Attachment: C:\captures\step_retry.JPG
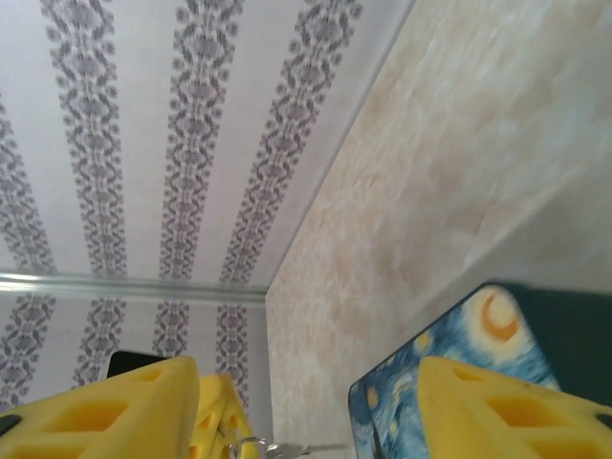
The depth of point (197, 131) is 21.5 inches.
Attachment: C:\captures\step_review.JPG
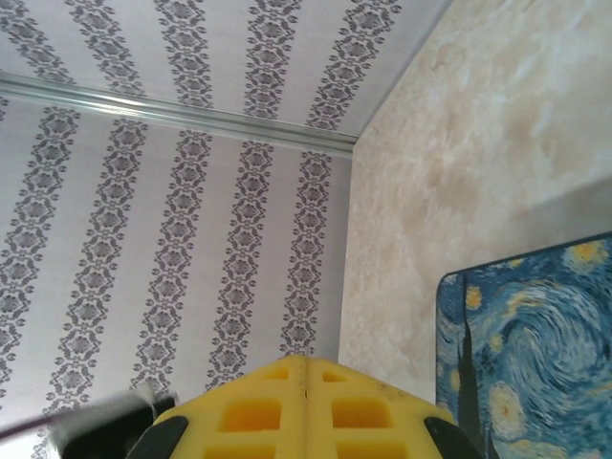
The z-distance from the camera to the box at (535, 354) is 6.0 inches.
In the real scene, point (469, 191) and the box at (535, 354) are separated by 8.8 inches, point to point.
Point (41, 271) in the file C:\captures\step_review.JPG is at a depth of 27.7 inches.
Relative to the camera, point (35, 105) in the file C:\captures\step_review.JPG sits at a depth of 30.2 inches.
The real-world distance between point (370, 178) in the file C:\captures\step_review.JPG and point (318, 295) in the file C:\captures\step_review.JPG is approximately 10.8 inches.
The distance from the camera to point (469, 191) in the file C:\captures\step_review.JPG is 13.7 inches.
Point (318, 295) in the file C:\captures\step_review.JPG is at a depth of 30.9 inches.
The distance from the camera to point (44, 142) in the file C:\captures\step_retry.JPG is 21.0 inches.
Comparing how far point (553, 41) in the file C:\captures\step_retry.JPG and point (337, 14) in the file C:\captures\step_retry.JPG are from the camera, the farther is point (337, 14) in the file C:\captures\step_retry.JPG.
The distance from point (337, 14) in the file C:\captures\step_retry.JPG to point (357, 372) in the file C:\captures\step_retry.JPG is 16.3 inches.
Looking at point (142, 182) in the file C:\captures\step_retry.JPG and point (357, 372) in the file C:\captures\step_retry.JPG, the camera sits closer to point (357, 372) in the file C:\captures\step_retry.JPG.
